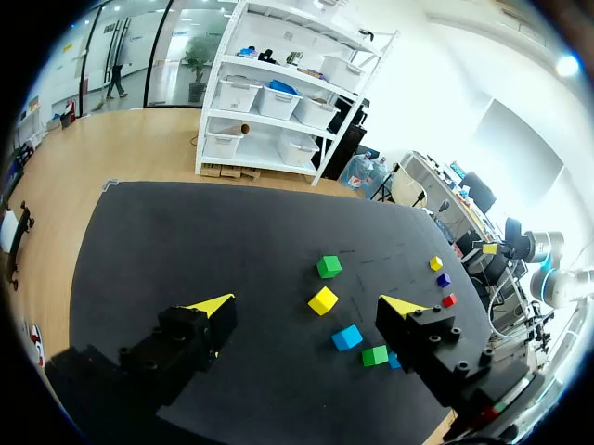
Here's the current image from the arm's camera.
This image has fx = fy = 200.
Question: Check whether pixel (146, 305) lies at a greater depth than pixel (361, 296). (Y/N)
Answer: N

Question: Which is closest to the camera between pixel (200, 287) and pixel (202, 324)?
Answer: Pixel (202, 324)

Question: I need to know: is pixel (438, 285) nearer the camera than pixel (302, 368) is? (Y/N)
Answer: N

Question: Please tell me the depth of pixel (338, 194) as seen from the camera. Answer in centimetres.
Answer: 202.4 cm

